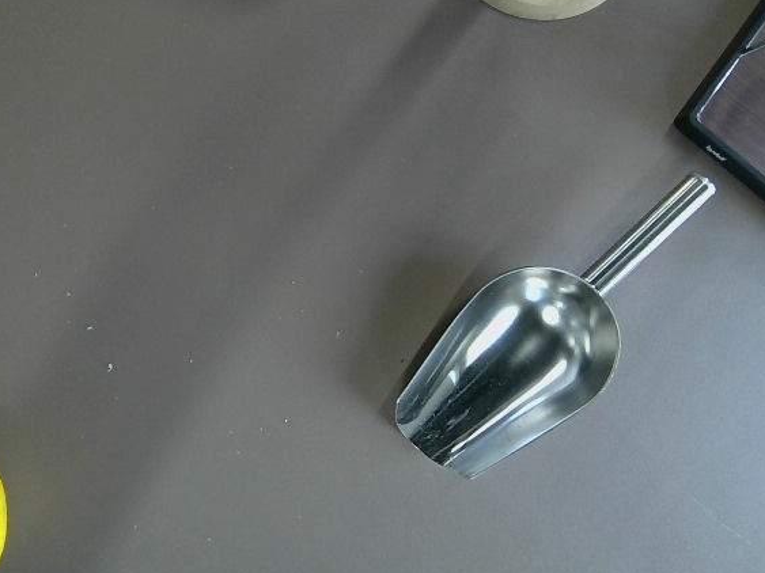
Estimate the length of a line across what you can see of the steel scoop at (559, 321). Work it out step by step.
Physical size ≈ 23.7 cm
Endpoints: (426, 454), (703, 178)
Apparent size = sqrt((703 - 426)^2 + (454 - 178)^2) = 391 px
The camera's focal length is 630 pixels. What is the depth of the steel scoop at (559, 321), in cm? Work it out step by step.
Depth = focal length * physical size / apparent size = 630 * 23.7 / 391 = 38.2 cm
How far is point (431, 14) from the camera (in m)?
0.414
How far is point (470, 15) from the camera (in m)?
0.417
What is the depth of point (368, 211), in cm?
40.7
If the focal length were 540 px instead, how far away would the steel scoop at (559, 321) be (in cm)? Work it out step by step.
Depth = focal length * physical size / apparent size = 540 * 23.7 / 391 = 32.7 cm
